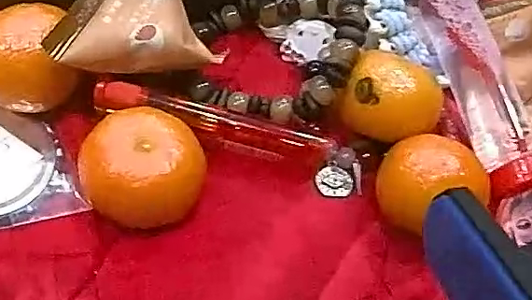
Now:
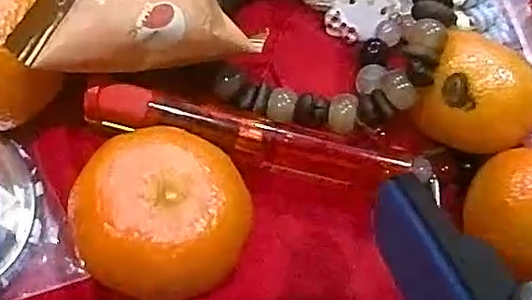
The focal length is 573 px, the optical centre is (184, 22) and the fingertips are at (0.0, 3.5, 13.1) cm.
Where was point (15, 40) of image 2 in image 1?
[47, 44]
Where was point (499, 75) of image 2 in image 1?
[402, 80]
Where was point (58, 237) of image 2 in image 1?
[70, 183]
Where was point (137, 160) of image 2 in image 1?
[126, 124]
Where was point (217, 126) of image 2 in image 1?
[187, 112]
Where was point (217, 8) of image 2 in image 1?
[189, 30]
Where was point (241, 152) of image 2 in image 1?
[204, 131]
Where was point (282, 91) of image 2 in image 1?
[239, 93]
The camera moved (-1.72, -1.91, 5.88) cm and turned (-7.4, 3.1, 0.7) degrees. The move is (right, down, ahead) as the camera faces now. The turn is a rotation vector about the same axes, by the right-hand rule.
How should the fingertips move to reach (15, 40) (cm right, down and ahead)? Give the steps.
In image 1: (47, 44)
Lens distortion: small
With the camera's turn undone = (47, 44) rotated by (7.4, -3.1, -0.7) degrees = (13, -28)
Parallax in y = -28 − 40 = -68 px
Pixels from centre = -28 − 22 = -50 px
Depth = (focal length × move down − pixels from centre × move ahead) ÷ parallax = (573 × (-1.91) − (-50) × 5.88) ÷ (-68) = (-1094.43 − (-294)) ÷ (-68) = -800.43 ÷ (-68) = 11.8 cm
Right of the camera ≈ -3.6 cm
Down from the camera ≈ 0.4 cm
From the fingertips = (right, down, depth) − fingertips = (-3.6, 0.4, 11.8) − (0.0, 3.5, 13.1) = (-3.6, -3.1, -1.3) cm
Between the fingers? no
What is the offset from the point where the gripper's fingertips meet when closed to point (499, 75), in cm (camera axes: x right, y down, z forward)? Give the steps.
In image 1: (402, 80)
Lens distortion: too large to triangulate
Estimated depth ≈ 12.9 cm
Right of the camera ≈ 8.0 cm
Down from the camera ≈ 1.3 cm
From the fingertips = (right, down, depth) − fingertips = (8.0, 1.3, 12.9) − (0.0, 3.5, 13.1) = (8.0, -2.2, -0.2) cm
Between the fingers? no
